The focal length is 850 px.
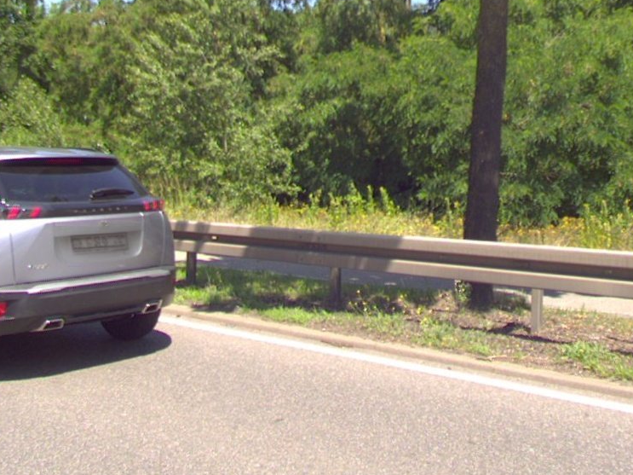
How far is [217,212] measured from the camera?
5.08 meters

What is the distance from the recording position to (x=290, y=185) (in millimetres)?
24358

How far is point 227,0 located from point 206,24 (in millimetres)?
737

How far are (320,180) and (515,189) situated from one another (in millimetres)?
9331

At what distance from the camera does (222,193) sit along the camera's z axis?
17.4ft

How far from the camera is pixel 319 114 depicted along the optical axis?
76.2 feet

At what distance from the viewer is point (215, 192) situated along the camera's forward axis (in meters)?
5.20

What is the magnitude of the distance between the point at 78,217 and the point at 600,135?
12383 mm

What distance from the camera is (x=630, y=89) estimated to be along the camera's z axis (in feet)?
50.0

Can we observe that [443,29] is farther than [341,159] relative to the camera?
No

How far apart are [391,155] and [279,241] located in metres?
21.4

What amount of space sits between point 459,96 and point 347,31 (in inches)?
373

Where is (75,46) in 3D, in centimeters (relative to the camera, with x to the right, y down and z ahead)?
(-936, -720, 3247)

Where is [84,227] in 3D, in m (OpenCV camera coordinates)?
(-1.25, -0.06, 4.62)

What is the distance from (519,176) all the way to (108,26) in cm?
2176

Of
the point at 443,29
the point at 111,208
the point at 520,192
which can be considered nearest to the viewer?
the point at 111,208

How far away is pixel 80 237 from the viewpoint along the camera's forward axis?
466 centimetres

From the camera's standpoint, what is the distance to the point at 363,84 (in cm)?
2158

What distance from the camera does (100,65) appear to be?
96.9 ft

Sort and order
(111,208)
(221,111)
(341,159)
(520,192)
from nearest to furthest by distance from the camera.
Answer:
(111,208) < (520,192) < (221,111) < (341,159)

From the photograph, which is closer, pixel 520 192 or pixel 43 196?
pixel 43 196

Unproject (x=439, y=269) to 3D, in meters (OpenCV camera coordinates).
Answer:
(0.95, 0.23, 6.62)
